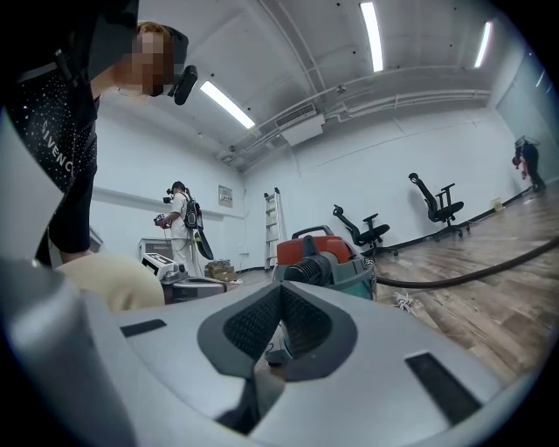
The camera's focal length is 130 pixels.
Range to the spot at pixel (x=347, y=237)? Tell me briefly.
I'd say 8.4 ft.

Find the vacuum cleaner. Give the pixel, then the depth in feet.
(x=327, y=262), 0.9 ft

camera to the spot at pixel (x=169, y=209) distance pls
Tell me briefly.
Looks like 7.0 ft.

